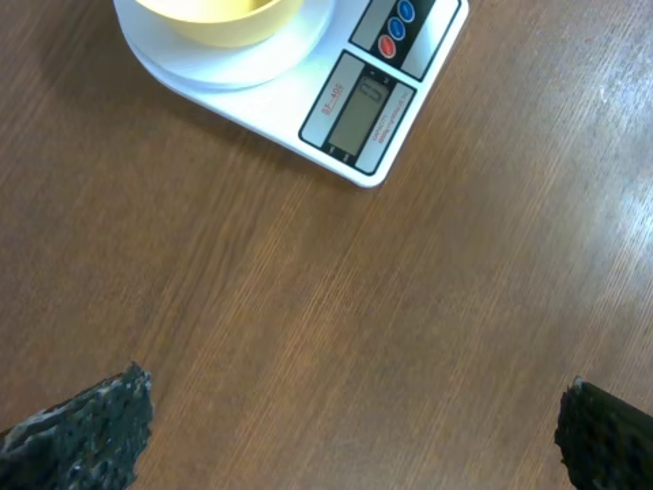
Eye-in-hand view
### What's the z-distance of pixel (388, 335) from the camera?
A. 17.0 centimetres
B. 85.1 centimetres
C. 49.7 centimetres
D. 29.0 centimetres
D. 29.0 centimetres

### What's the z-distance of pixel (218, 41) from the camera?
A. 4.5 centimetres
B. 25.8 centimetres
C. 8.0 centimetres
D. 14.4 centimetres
B. 25.8 centimetres

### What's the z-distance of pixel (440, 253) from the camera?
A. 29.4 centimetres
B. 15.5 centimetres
A. 29.4 centimetres

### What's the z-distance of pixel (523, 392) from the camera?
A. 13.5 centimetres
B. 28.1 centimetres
B. 28.1 centimetres

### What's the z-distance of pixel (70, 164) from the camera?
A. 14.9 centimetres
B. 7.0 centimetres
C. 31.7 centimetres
C. 31.7 centimetres

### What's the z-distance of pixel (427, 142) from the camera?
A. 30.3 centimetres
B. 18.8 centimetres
A. 30.3 centimetres

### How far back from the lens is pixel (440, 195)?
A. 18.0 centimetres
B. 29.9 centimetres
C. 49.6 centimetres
B. 29.9 centimetres

